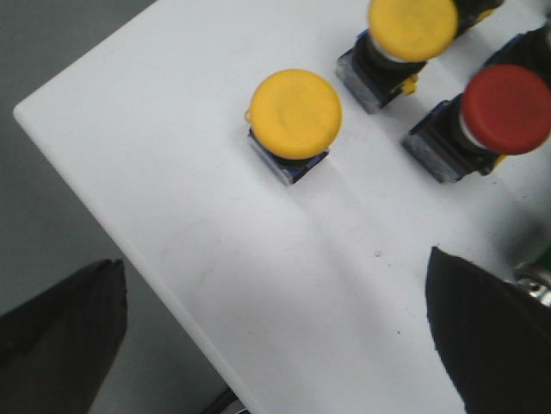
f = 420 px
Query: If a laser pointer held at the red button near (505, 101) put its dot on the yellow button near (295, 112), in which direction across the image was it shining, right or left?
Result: left
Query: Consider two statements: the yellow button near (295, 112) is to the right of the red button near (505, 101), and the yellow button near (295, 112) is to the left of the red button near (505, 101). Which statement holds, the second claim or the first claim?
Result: the second claim
